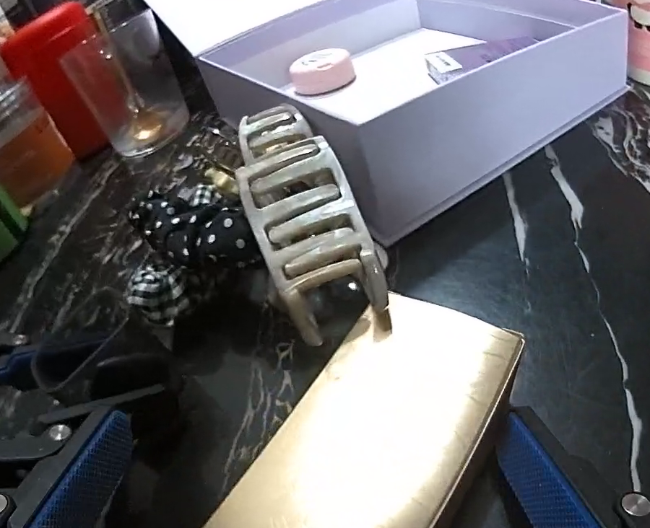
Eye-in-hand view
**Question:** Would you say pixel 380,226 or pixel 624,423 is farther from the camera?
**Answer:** pixel 380,226

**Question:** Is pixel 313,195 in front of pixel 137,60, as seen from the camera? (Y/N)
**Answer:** Y

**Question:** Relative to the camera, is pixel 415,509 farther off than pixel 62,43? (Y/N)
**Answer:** N

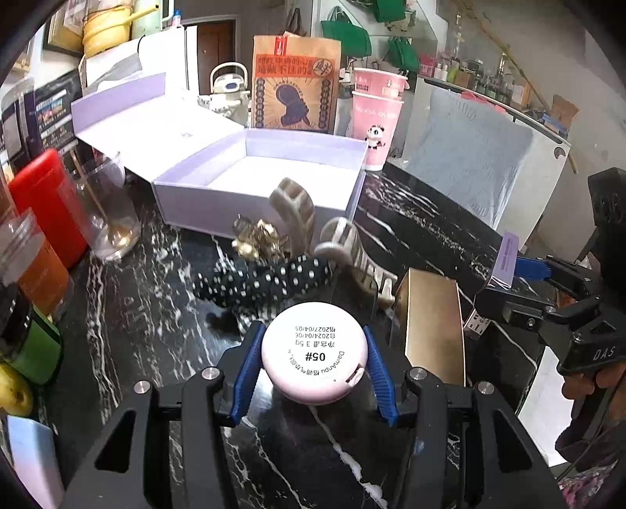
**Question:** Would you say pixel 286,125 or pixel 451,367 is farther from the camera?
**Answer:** pixel 286,125

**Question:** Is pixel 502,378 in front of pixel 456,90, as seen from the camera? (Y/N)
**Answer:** Y

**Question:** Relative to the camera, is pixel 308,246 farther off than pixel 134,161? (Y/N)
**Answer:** N

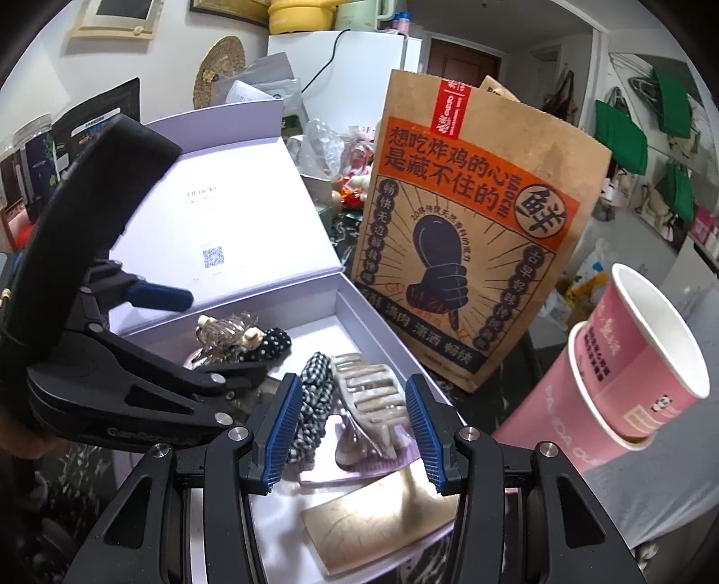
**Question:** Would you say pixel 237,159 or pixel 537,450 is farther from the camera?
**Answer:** pixel 237,159

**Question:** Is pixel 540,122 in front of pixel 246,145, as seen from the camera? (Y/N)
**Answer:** Y

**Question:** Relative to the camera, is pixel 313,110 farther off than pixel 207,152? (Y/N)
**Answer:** Y

